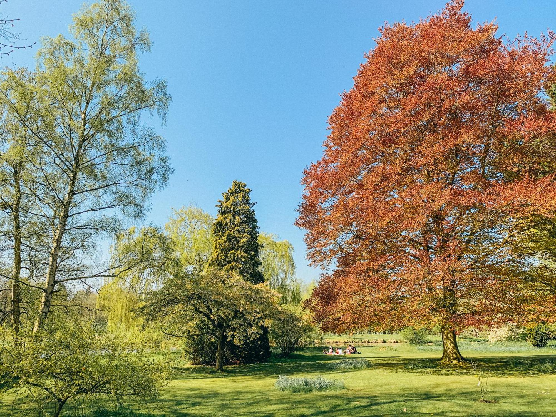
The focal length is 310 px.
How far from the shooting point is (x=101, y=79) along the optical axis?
39.4 feet

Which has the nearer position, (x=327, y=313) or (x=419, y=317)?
(x=419, y=317)

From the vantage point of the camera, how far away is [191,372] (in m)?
16.6

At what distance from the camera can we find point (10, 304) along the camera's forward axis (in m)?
12.4

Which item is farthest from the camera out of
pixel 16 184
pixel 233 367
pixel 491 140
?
pixel 233 367

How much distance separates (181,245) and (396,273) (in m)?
18.0

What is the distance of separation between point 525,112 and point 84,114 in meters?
17.5

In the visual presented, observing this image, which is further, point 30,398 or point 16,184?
point 16,184

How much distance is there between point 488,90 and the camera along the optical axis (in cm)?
1290

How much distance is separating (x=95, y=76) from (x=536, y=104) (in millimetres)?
17716

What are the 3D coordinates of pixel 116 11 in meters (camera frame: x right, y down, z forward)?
(-6.69, -8.17, 12.87)

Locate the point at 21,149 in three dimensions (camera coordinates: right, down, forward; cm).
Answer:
(-806, -186, 974)

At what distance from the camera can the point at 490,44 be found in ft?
46.5

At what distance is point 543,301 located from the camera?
11203mm

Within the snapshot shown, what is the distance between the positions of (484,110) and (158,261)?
1485cm

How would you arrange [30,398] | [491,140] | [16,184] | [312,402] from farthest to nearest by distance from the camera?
[491,140] → [16,184] → [312,402] → [30,398]

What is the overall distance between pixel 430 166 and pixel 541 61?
6.02 m

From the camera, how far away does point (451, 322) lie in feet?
37.9

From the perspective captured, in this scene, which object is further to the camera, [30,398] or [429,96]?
[429,96]

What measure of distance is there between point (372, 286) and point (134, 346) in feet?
31.0

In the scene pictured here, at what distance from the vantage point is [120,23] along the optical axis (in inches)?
512

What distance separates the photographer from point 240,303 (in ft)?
49.4

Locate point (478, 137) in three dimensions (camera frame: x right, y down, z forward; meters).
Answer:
(8.33, -2.95, 12.88)
